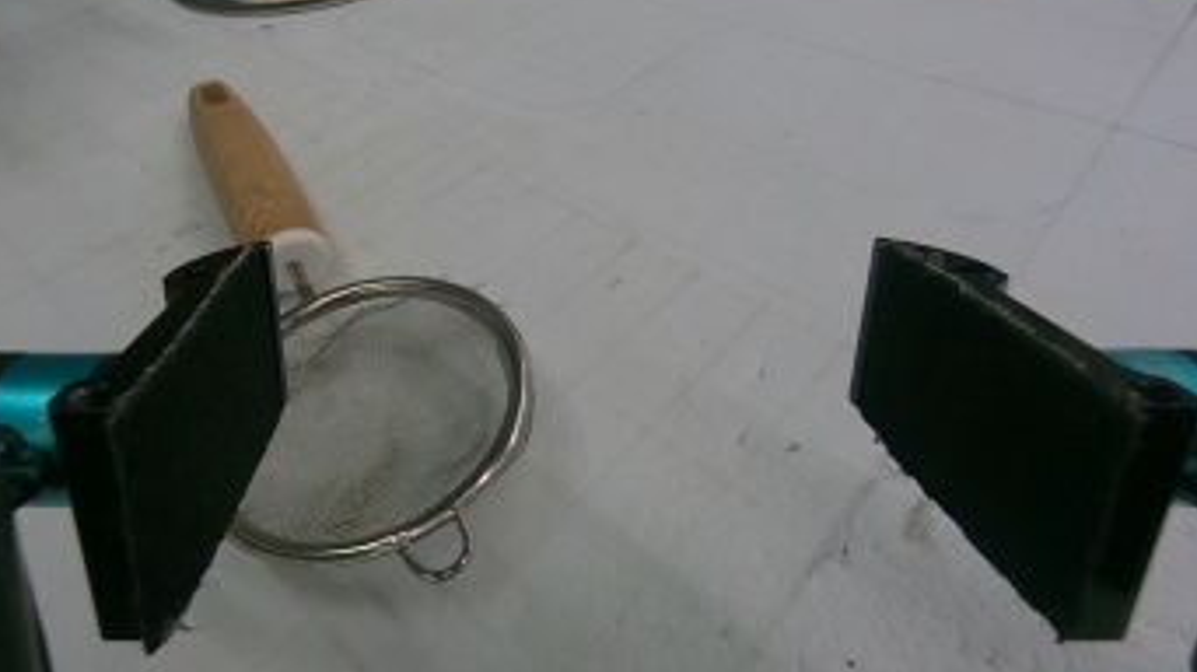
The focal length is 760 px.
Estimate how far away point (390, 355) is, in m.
0.184
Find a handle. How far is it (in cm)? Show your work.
Pixel: (257, 187)
Endpoints: (221, 205), (290, 171)
Apparent size = √((290 − 221)² + (205 − 171)²) = 77 px
Physical size ≈ 2.1 cm
Depth = focal length × physical size / apparent size = 760 × 2.1 / 77 = 20.7 cm
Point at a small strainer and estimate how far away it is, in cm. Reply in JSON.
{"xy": [404, 425], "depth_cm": 16.8}
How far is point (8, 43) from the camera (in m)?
0.357
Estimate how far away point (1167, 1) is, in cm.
28.5
